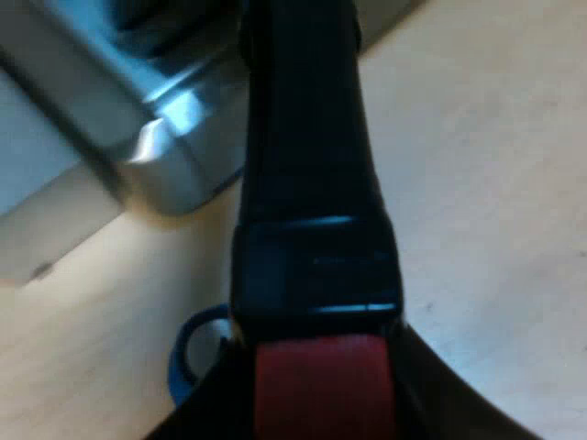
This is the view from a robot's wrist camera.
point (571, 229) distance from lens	9.6in.
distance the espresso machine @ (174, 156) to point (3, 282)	3.7in.
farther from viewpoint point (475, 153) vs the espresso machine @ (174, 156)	Point (475, 153).
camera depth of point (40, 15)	8.1in.
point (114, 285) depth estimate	9.0in.
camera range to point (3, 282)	8.9in.
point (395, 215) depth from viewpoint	9.6in.
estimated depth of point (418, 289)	9.2in.
